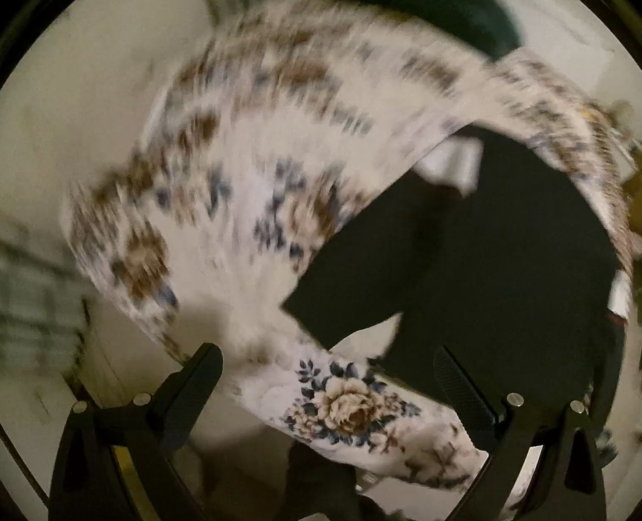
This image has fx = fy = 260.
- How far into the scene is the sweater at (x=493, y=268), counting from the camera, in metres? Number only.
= 0.376
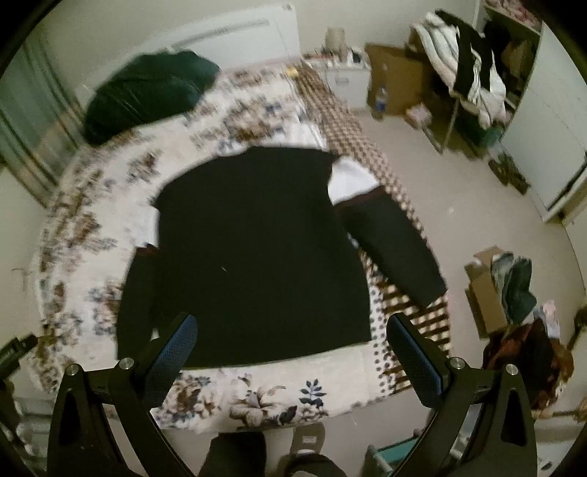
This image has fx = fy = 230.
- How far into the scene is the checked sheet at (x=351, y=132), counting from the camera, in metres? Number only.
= 0.786
